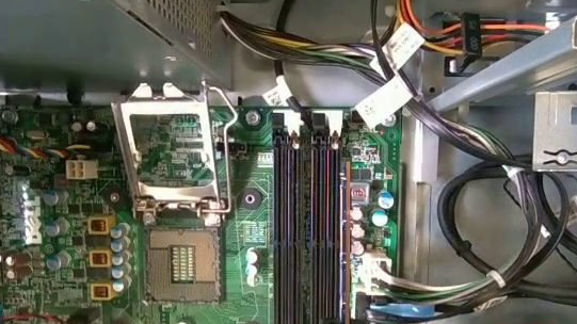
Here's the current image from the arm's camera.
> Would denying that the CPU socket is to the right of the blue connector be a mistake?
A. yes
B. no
B
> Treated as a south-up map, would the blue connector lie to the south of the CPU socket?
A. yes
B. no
B
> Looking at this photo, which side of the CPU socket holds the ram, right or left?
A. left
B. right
B
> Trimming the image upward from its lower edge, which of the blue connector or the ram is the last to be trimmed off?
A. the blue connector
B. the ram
B
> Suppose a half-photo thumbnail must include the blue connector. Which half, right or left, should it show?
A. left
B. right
B
